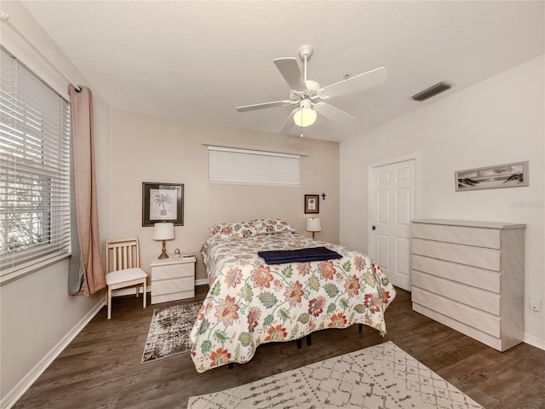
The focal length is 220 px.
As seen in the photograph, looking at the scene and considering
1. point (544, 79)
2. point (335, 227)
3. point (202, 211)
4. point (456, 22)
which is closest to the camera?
point (456, 22)

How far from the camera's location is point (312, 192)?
4.36 meters

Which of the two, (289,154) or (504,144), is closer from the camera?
(504,144)

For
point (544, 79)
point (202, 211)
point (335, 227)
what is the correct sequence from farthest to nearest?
point (335, 227) → point (202, 211) → point (544, 79)

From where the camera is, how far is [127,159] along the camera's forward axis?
10.4 ft

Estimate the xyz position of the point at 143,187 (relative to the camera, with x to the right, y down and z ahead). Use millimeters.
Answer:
(-1897, -257, 3227)

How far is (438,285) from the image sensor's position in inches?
94.0

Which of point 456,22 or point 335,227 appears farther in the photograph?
point 335,227

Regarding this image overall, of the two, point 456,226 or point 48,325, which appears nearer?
point 48,325

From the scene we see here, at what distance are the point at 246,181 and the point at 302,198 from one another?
1160 mm

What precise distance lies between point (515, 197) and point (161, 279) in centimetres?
401

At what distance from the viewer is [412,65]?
7.03 feet

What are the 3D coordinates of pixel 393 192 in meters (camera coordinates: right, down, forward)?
(1.91, -0.19, 3.46)

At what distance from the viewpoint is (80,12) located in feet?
5.16

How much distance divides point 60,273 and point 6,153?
3.59 feet

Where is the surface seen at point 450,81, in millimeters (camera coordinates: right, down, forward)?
(1961, -1353, 2412)

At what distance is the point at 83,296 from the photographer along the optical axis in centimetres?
227

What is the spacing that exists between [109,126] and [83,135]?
1117mm

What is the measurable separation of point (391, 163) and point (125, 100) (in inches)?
154

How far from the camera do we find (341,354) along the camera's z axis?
1855mm

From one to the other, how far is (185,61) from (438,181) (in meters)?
3.24

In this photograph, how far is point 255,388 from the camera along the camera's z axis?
152cm

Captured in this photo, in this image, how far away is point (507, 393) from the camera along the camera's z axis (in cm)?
149
